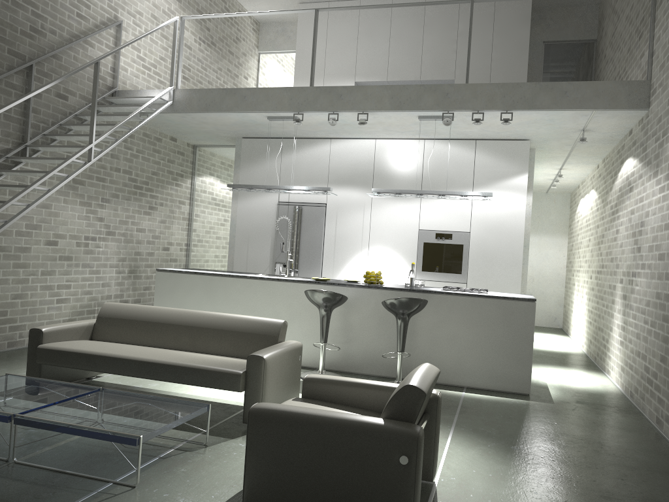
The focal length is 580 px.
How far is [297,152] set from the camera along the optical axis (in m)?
8.63

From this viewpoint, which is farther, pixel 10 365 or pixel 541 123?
pixel 541 123

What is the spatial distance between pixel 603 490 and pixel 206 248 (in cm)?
747

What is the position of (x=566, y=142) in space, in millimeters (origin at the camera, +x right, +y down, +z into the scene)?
(3100, -1456, 7754)

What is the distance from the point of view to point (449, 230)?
314 inches

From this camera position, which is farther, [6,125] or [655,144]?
[6,125]

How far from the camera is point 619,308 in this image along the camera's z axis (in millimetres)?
6807

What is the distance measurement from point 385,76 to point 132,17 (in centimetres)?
444

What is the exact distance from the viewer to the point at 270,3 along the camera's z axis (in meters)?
11.1

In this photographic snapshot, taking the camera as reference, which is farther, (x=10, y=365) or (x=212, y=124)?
(x=212, y=124)

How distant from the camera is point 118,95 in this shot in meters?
7.76

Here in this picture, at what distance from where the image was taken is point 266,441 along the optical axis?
8.94 ft

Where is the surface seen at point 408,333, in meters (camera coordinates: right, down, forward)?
(0.79, 0.88, 6.19)

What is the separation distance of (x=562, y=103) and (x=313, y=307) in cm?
349

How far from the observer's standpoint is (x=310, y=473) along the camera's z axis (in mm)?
2661

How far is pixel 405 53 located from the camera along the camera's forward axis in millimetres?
10363

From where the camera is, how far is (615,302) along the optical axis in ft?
23.2

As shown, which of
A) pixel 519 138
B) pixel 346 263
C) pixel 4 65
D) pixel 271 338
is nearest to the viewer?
pixel 271 338

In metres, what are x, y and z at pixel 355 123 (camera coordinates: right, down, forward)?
(0.27, -1.65, 7.50)

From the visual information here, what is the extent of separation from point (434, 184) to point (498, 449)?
4608mm

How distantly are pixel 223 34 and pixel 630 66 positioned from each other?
6.87m

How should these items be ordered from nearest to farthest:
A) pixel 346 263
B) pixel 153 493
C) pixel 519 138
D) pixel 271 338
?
pixel 153 493 → pixel 271 338 → pixel 519 138 → pixel 346 263

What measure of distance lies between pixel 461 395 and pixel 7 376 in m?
3.93
